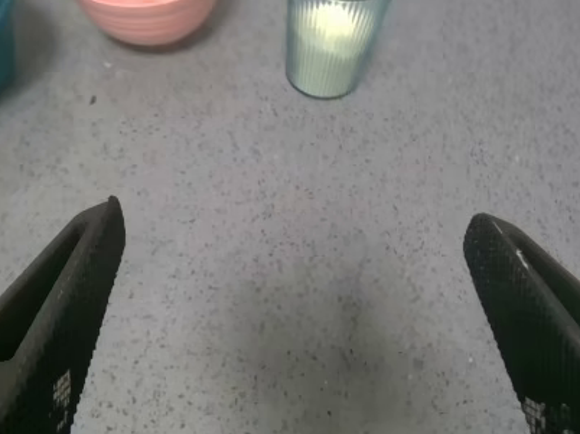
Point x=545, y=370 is 238 millimeters above the work surface.
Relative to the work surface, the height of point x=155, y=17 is 60 millimeters.
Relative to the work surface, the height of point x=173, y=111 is 0 millimeters.
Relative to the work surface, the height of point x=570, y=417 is 243 millimeters.
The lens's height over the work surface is 326 millimeters.
